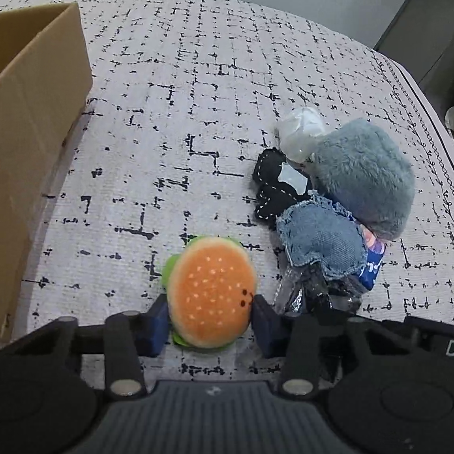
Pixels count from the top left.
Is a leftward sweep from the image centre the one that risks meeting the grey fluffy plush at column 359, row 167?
no
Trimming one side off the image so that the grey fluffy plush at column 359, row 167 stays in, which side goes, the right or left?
left
